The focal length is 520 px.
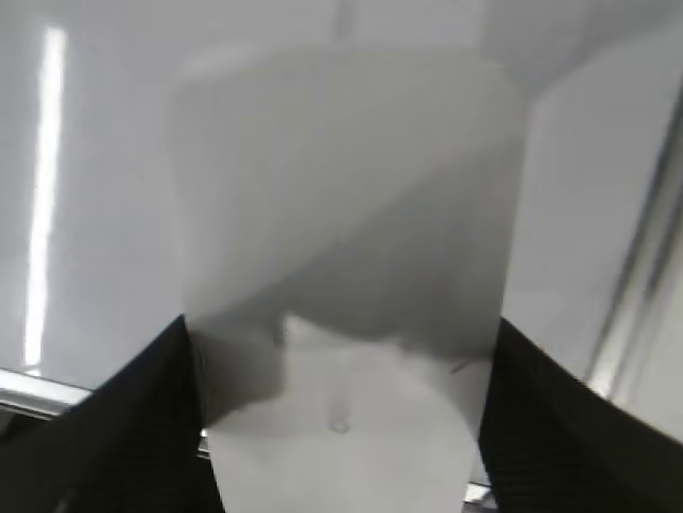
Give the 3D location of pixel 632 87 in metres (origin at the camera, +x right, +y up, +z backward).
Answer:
(0.105, 0.054, -0.192)

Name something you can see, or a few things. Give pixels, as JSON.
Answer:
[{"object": "eraser", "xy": [342, 214]}]

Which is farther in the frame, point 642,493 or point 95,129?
point 95,129

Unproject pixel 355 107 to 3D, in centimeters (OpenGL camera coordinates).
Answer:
(0.2, 2.1, -8.7)

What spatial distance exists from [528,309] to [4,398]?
252mm

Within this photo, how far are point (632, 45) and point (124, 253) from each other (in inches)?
8.60

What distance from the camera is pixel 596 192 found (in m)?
0.21

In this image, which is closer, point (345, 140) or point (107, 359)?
point (345, 140)

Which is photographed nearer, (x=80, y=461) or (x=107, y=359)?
(x=80, y=461)

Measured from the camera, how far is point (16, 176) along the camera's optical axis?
0.23m

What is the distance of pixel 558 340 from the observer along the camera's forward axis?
0.23 metres

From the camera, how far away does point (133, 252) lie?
0.23 metres

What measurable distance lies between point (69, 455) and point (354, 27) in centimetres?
17.0

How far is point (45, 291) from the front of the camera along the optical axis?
0.24 meters

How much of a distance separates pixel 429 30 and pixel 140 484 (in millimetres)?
172

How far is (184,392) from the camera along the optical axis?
0.10 m

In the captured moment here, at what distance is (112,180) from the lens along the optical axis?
22.3cm

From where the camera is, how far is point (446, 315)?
102 mm
